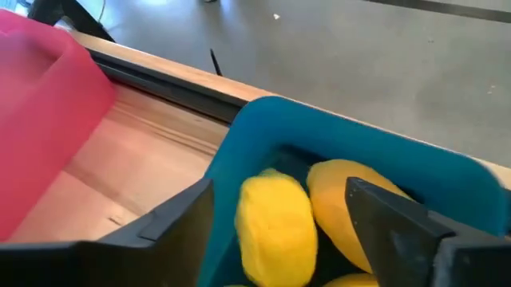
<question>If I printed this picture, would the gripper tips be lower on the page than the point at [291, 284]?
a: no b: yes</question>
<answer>a</answer>
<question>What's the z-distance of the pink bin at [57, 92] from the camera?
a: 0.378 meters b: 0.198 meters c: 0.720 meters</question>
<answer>b</answer>
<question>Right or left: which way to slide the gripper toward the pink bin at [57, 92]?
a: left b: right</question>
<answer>a</answer>
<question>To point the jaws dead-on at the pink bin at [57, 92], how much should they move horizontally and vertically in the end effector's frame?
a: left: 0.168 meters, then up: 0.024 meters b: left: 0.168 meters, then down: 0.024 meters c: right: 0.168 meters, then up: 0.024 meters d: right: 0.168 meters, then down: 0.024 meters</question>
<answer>a</answer>
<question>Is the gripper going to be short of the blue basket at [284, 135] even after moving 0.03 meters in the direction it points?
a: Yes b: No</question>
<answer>a</answer>
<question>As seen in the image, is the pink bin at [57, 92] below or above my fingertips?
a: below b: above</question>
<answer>b</answer>
